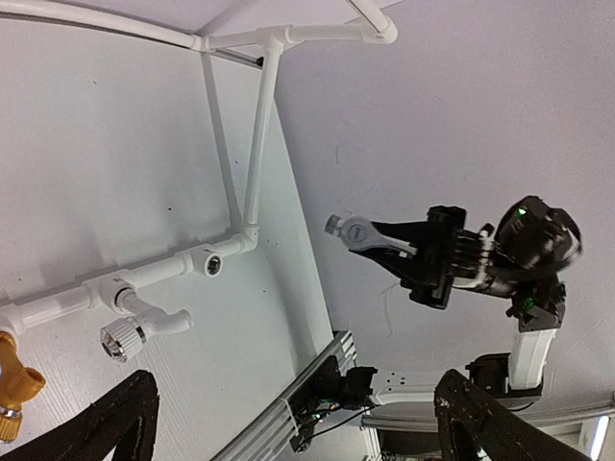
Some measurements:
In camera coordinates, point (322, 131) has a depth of 76.3 cm.
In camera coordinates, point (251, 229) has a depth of 56.1 cm.
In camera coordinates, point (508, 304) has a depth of 60.3 cm.
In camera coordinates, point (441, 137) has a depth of 63.2 cm.
